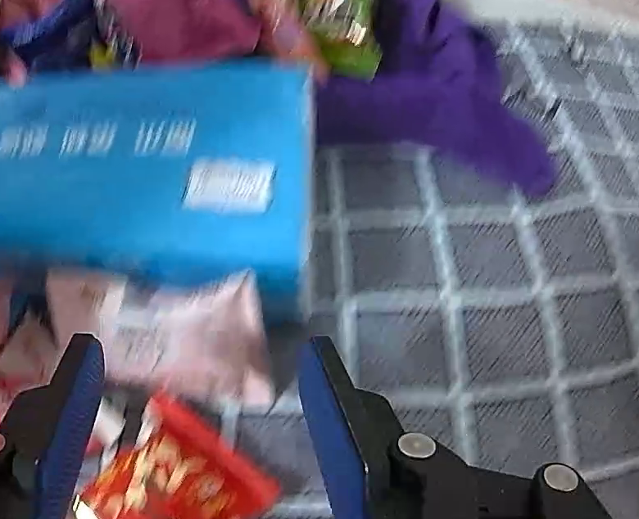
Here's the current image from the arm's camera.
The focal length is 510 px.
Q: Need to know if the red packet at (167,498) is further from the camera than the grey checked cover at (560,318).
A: Nope.
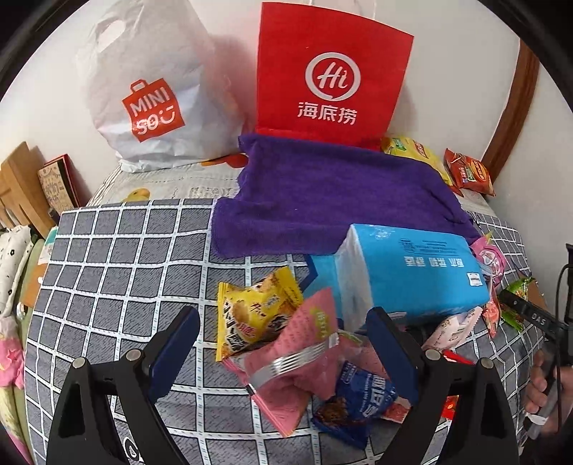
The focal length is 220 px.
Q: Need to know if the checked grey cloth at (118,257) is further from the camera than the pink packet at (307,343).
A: Yep.
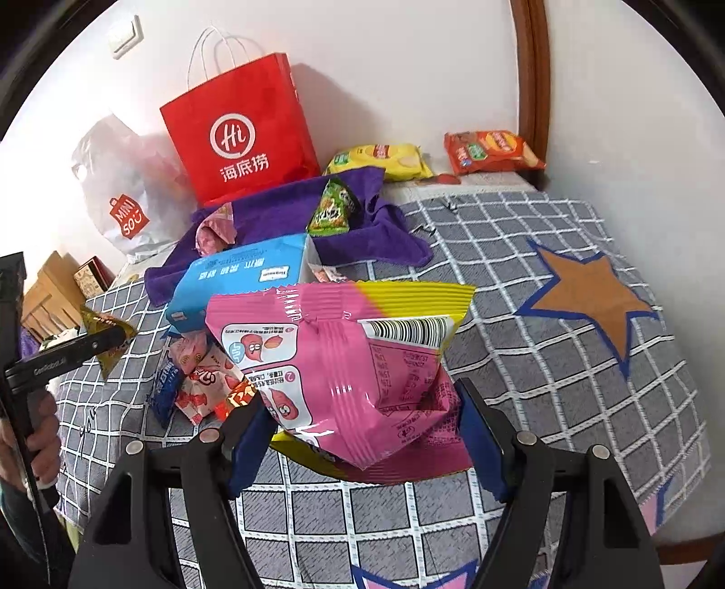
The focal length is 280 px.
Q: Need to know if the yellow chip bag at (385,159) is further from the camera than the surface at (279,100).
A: Yep.
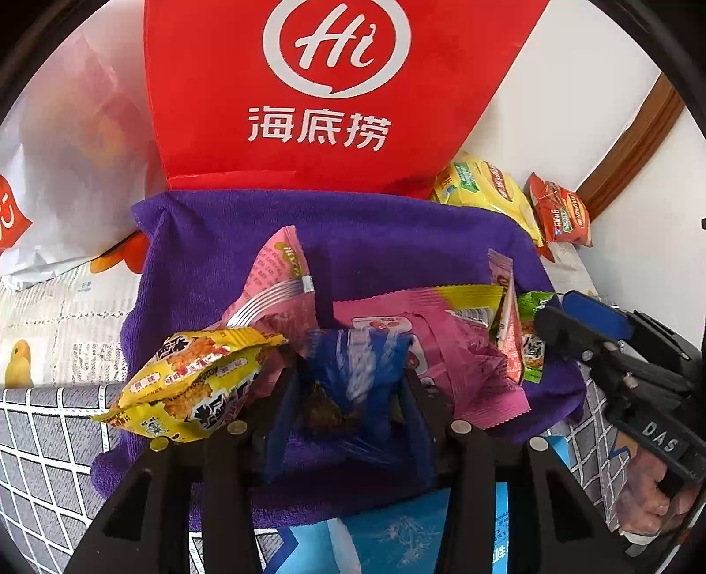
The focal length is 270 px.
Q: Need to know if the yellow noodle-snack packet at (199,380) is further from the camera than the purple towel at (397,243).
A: Nope.
